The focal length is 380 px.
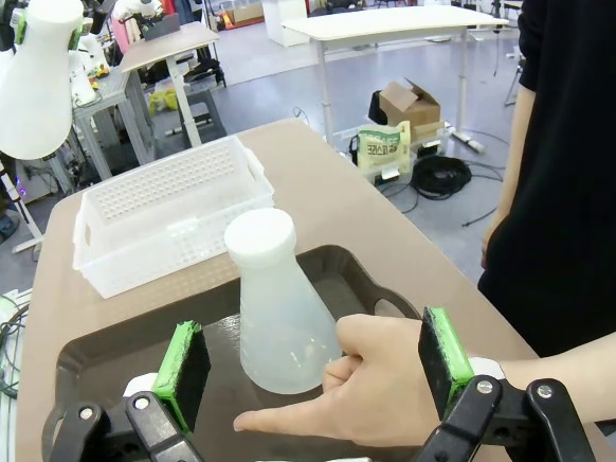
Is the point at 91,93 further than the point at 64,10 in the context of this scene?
Yes

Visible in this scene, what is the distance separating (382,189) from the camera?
202.8 cm

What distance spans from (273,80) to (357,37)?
7.861 feet

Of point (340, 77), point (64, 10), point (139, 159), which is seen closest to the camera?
point (64, 10)

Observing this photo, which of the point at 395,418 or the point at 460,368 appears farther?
the point at 395,418

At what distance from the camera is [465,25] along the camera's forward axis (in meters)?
1.601

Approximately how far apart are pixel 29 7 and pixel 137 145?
208.1 cm

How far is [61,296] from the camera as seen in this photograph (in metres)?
0.502

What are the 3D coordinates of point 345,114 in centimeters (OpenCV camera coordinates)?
(29.1, -89.9, 288.5)

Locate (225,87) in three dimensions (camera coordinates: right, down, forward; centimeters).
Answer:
(-85.6, -150.3, 378.1)

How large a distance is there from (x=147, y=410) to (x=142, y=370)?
0.353m

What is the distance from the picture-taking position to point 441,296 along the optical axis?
41.5cm

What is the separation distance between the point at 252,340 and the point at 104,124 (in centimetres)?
274.5

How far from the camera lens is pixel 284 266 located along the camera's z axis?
267mm

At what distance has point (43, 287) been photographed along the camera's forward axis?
0.521 meters

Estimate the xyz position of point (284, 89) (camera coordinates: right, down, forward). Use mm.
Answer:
(-223, -1333, 3463)

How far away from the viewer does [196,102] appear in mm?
2810

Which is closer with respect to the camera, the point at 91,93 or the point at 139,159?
the point at 91,93

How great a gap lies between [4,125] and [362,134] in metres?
1.661

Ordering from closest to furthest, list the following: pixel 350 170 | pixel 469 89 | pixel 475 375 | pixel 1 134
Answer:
pixel 475 375 < pixel 1 134 < pixel 350 170 < pixel 469 89

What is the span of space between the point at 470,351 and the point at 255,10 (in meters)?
7.110

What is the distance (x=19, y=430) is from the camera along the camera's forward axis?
0.328m

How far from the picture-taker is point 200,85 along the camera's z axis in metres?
3.658
